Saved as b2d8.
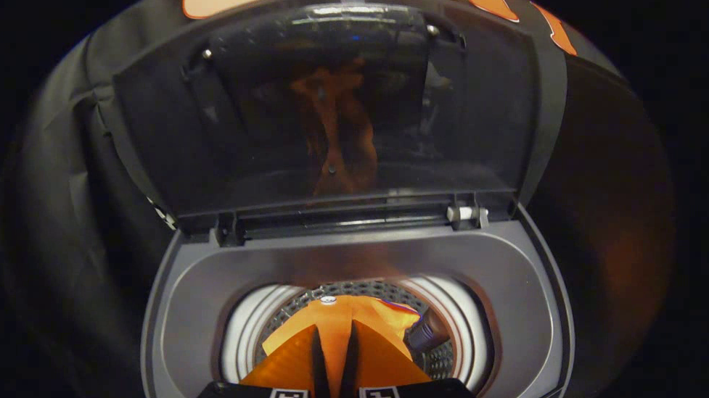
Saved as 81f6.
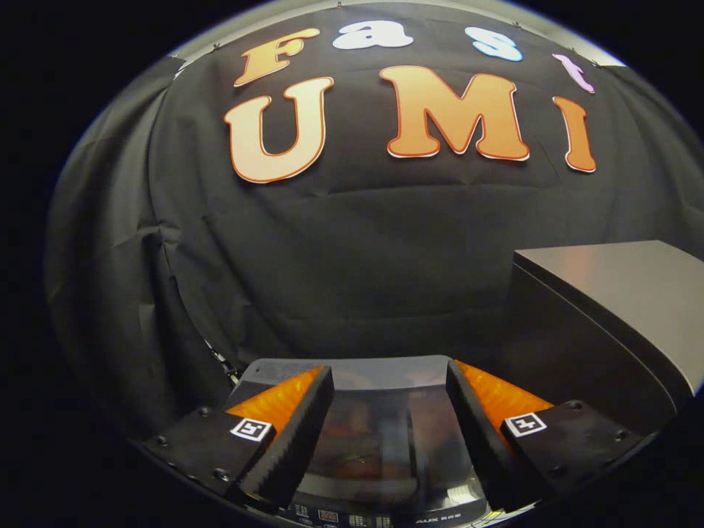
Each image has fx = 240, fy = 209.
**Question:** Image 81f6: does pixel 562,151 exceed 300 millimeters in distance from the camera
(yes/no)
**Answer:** yes

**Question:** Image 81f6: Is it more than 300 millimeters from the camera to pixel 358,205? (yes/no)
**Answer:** yes

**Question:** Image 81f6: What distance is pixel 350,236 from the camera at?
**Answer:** 614 millimeters

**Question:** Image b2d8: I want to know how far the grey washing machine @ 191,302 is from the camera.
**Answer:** 207 millimeters

